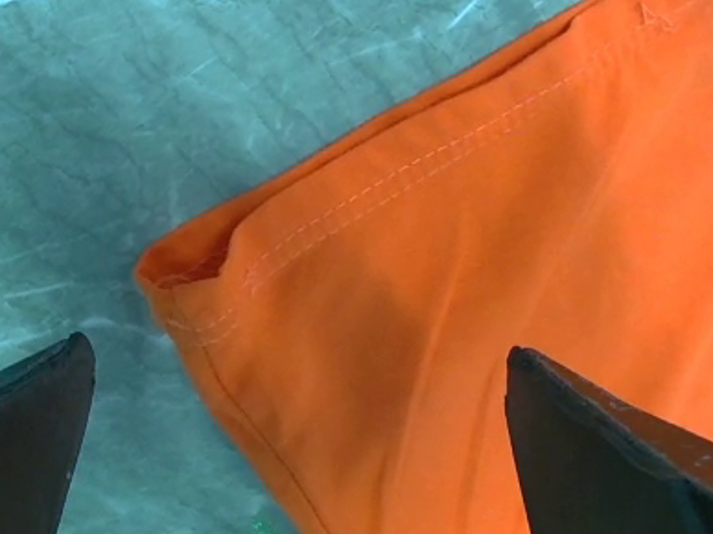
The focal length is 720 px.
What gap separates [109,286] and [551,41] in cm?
13.2

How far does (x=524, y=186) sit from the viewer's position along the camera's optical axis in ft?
0.681

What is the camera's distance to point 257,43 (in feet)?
0.557

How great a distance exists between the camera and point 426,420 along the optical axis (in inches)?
8.91

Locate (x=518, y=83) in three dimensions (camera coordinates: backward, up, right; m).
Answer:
(-0.195, 0.049, 0.043)

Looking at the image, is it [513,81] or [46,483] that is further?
[513,81]

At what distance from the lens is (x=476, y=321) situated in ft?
0.720

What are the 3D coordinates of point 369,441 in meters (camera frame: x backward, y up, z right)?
(-0.222, -0.053, 0.004)

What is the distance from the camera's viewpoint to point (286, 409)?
0.207 metres

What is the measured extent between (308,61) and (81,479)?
0.129m

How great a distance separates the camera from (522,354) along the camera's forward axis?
14.2cm

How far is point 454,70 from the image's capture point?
0.188m

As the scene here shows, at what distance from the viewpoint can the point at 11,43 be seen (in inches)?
6.01

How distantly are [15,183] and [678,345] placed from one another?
21.4 centimetres

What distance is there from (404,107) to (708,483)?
0.129 meters

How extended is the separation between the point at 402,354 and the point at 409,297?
0.72 inches

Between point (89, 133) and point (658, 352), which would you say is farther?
point (658, 352)

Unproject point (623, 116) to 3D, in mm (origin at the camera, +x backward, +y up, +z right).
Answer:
(-210, 43, 76)

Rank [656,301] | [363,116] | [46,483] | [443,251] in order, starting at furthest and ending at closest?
[656,301] > [443,251] > [363,116] > [46,483]

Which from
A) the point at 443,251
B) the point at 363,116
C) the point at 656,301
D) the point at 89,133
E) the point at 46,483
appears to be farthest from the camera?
the point at 656,301

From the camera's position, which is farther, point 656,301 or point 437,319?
point 656,301

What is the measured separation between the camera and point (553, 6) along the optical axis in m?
0.191

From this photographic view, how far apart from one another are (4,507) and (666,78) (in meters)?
0.197
